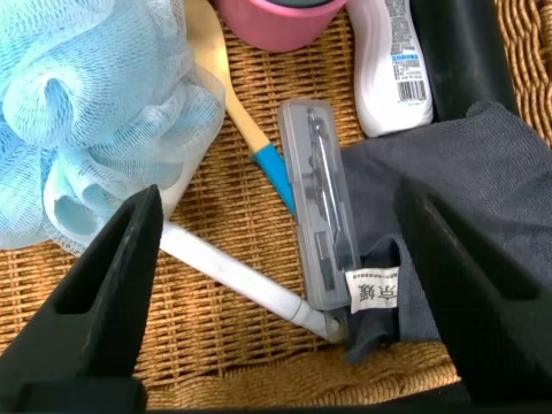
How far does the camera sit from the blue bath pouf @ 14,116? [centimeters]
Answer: Its depth is about 9.5 cm.
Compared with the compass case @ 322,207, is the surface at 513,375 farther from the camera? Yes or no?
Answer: no
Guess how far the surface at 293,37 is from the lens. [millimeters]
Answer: Close to 225 mm.
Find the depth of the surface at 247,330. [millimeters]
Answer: Approximately 234 mm.
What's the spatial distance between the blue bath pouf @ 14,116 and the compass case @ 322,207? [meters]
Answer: roughly 0.167 m
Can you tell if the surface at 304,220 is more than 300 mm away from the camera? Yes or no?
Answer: no
